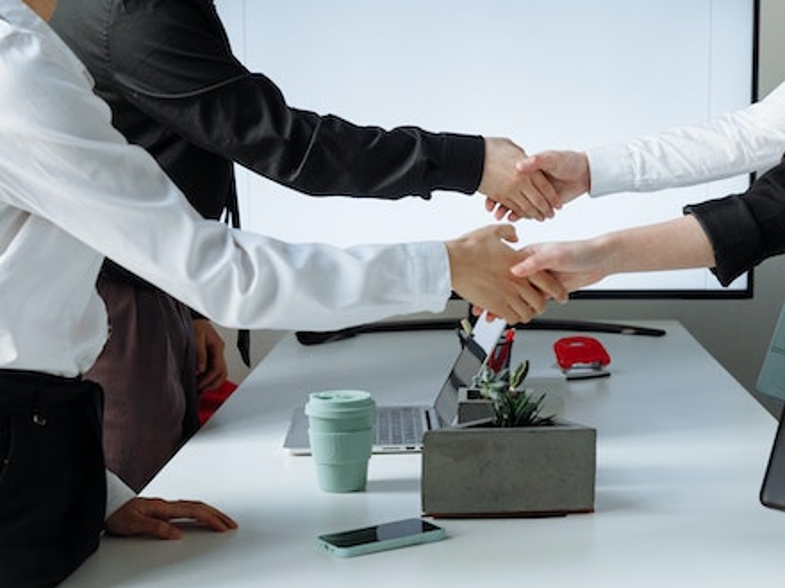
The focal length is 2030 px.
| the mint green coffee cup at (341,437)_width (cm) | 7.7 |
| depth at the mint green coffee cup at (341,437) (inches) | 98.0 |
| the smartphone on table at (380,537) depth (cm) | 228.2 |
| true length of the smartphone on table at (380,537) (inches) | 5.6 |
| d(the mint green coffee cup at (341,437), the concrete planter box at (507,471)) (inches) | 9.1 |
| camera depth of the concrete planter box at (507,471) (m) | 2.392 |
